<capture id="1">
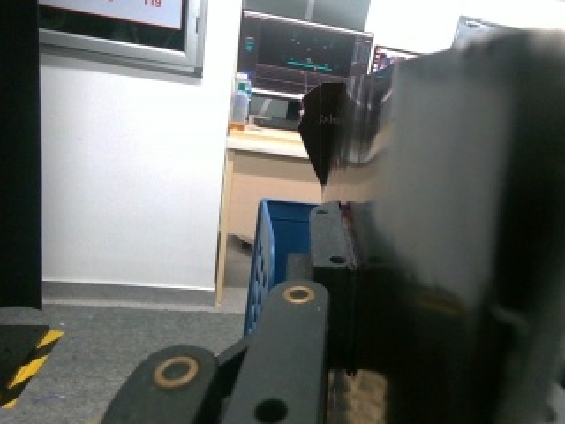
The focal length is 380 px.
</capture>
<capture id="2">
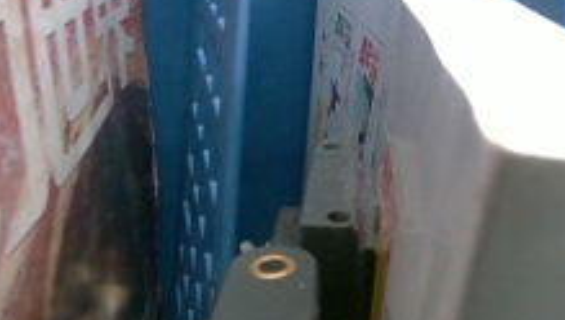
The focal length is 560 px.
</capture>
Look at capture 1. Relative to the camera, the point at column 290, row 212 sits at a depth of 0.8 feet.
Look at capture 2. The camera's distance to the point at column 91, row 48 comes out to 0.5 feet.
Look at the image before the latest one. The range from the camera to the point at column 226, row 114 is 4.6 feet.
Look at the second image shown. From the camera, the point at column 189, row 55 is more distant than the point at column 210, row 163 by 0.2 feet.
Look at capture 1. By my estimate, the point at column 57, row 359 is 4.2 feet from the camera.
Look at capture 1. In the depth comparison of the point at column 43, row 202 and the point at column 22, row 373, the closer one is the point at column 22, row 373.
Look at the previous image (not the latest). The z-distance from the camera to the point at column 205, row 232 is 5.1 feet.
